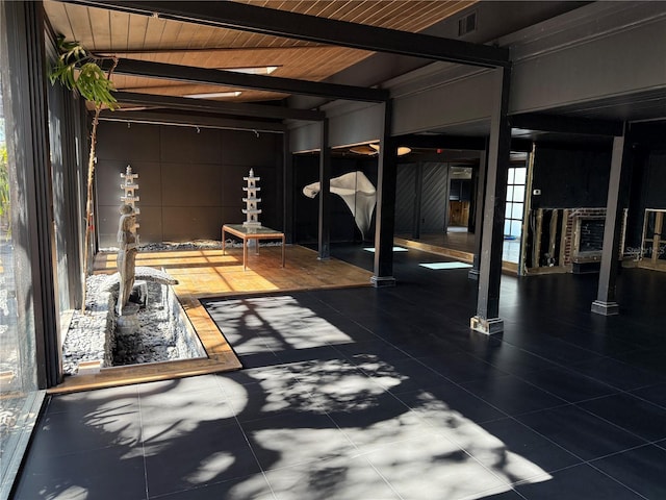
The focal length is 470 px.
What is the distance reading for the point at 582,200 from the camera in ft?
29.7

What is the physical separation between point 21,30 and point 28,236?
1.38 m

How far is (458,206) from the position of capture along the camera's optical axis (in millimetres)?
17297

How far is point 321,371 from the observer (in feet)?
13.0

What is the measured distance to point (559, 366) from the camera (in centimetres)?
416

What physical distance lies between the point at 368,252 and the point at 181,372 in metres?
7.40

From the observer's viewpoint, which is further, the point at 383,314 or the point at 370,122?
the point at 370,122

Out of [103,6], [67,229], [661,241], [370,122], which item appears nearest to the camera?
[103,6]

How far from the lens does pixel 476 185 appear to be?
1523 cm

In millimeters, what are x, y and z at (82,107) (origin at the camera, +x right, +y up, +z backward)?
(-4129, 2343, -7812)

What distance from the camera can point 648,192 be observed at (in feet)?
30.3

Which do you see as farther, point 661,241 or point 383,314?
point 661,241

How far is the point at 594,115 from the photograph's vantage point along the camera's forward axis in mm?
5117

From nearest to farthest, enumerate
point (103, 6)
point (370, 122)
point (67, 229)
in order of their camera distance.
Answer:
point (103, 6), point (67, 229), point (370, 122)

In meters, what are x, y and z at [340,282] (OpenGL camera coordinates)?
(0.12, -0.51, -7.38)

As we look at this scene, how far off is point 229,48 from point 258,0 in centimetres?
155

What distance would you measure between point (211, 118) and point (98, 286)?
16.9ft

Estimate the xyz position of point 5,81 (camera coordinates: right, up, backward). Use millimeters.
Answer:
(-2031, 1043, -2939)

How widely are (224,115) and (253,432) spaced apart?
31.8ft

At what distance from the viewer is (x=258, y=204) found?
12188 millimetres

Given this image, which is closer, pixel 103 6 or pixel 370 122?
pixel 103 6

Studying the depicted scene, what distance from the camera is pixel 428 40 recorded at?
423 centimetres

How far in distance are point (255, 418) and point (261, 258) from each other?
21.5 ft
